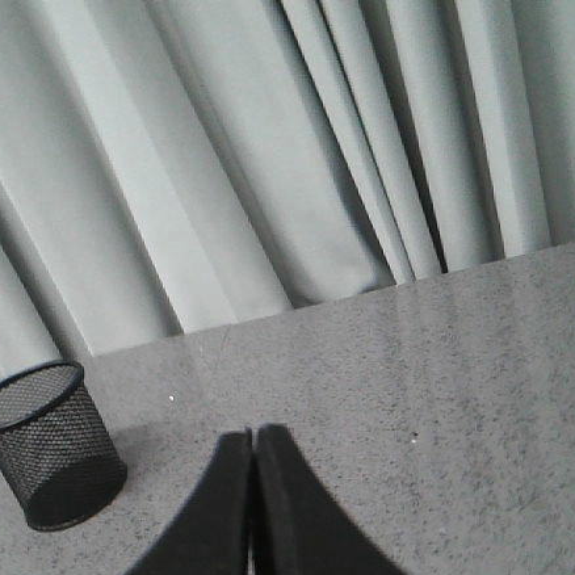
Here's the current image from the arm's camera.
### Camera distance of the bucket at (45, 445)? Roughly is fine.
Maybe 45 centimeters.

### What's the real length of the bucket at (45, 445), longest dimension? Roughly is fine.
Estimated 12 centimeters.

